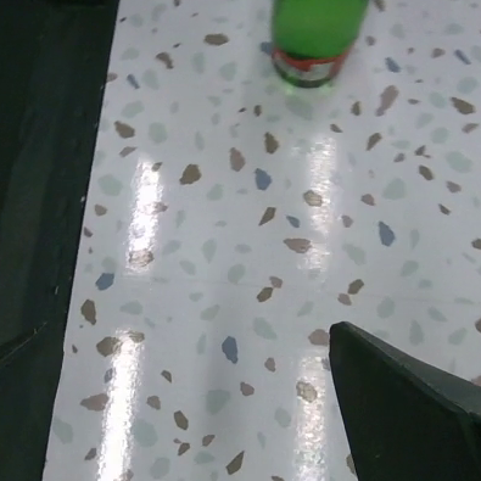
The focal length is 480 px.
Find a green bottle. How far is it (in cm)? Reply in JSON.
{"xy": [319, 12], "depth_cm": 31.7}
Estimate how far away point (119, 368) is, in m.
0.349
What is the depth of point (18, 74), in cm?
40.6
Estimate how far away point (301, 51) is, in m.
0.350
